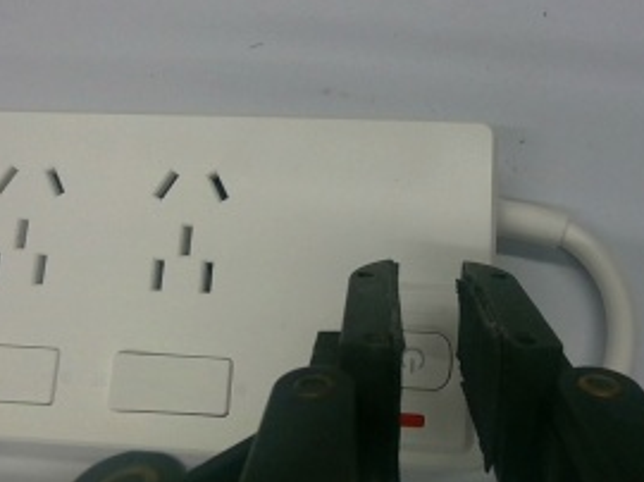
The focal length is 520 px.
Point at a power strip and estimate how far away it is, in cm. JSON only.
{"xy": [122, 254], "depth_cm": 12.9}
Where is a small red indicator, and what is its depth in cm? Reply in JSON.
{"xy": [413, 421], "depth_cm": 11.7}
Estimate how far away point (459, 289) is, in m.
0.114
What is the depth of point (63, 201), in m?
0.132
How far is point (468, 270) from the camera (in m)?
0.112
